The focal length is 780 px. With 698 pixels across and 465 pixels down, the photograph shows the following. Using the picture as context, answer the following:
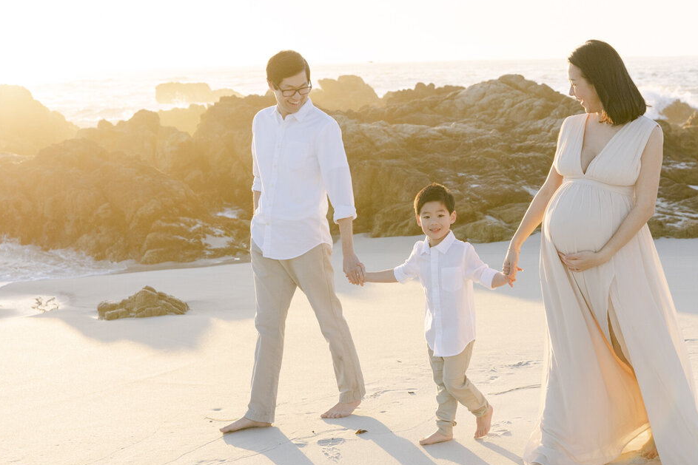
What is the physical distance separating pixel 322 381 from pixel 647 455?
2.30m

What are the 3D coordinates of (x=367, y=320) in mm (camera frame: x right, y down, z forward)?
(165, 781, 6933)

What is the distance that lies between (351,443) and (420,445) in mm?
335

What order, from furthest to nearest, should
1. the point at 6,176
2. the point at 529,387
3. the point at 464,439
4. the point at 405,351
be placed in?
the point at 6,176
the point at 405,351
the point at 529,387
the point at 464,439

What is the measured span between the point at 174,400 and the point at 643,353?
110 inches

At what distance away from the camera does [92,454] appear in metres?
3.80

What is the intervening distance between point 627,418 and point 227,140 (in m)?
12.6

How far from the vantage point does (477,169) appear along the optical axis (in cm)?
1237

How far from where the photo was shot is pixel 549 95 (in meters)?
16.3

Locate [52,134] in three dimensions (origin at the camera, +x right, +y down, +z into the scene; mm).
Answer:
(-8072, -2686, 21510)

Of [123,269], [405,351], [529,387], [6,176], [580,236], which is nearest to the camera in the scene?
[580,236]

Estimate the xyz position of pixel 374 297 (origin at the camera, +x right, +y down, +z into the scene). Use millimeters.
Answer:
(264, 662, 7946)

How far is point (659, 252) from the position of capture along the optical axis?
9.42 m

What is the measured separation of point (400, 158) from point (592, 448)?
384 inches

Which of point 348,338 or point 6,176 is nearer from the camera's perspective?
point 348,338

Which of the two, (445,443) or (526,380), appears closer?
(445,443)

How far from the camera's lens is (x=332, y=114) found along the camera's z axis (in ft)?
48.5

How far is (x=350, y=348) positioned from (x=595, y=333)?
4.67 feet

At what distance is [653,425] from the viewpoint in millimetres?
3061

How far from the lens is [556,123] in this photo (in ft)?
47.6

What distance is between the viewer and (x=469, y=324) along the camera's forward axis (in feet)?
11.6

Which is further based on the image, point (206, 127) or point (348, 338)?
point (206, 127)

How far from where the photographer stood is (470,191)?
1149 centimetres
